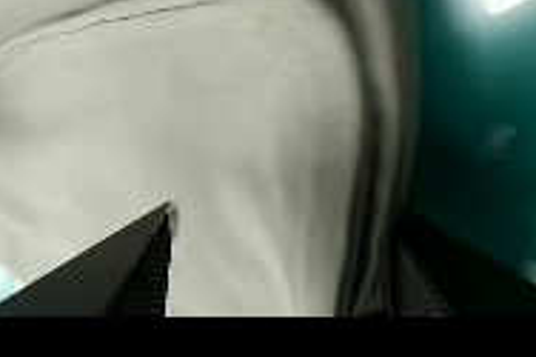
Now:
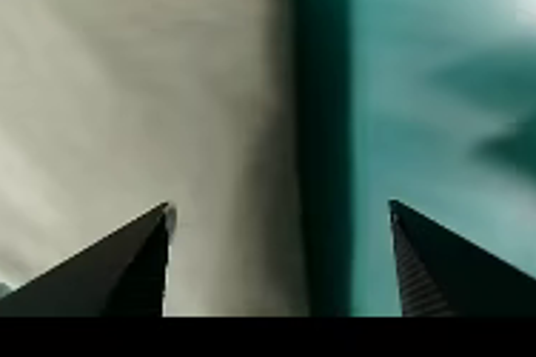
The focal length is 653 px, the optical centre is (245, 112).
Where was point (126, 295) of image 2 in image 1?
on the gripper
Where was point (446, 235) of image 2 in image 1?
on the gripper
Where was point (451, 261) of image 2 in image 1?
on the gripper
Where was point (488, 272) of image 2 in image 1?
on the gripper
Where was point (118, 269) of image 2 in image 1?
on the gripper
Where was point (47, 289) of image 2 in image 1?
on the gripper
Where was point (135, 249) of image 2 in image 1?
on the gripper
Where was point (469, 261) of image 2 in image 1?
on the gripper
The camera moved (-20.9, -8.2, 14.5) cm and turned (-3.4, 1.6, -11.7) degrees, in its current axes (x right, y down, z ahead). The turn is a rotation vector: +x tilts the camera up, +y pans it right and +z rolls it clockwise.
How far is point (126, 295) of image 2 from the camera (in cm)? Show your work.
Same point in image 1: it moves with the camera, so can't triangulate
Estimated depth ≈ 15.8 cm
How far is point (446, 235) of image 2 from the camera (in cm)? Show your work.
Same point in image 1: it moves with the camera, so can't triangulate
Estimated depth ≈ 16.6 cm
